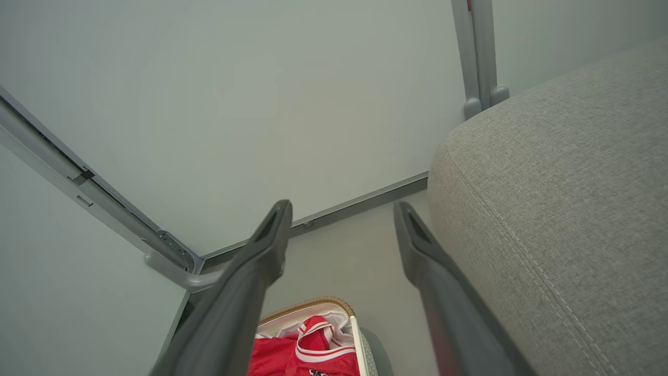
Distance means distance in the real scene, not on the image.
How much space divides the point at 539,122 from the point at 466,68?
35.1 centimetres

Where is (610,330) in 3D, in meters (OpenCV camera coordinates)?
(0.173, 0.089, 0.149)

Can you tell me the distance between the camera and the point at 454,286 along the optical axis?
0.069m

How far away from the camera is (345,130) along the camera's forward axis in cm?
63.5

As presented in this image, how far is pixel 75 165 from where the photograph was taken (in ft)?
2.093

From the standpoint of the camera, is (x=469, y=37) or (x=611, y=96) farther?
(x=469, y=37)

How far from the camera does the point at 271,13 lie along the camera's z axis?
19.15 inches

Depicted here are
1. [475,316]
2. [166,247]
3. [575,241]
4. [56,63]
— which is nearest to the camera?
[475,316]

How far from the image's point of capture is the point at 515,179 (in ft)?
0.824

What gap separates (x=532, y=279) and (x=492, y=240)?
5.1cm

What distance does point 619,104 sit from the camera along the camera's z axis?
239 millimetres

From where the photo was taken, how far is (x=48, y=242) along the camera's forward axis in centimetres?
49.6

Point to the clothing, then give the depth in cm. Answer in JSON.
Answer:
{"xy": [308, 350], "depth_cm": 40.7}

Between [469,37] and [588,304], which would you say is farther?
[469,37]

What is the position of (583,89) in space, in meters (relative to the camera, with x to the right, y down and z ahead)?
(0.286, -0.113, 0.279)

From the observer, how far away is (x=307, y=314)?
485 millimetres

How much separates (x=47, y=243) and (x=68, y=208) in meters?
0.090

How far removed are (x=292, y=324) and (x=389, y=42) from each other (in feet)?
1.975
